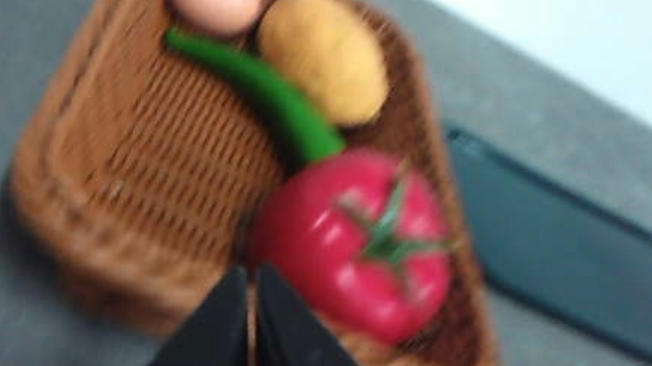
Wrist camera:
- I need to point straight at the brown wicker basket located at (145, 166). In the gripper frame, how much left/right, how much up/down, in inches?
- 2.0 inches left, 2.3 inches down
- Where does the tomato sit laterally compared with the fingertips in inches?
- 1.4 inches right
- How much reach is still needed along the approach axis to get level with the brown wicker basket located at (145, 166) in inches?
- 7.1 inches
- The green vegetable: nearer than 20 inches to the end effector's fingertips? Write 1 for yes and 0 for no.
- 1
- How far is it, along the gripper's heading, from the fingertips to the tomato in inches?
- 4.6 inches
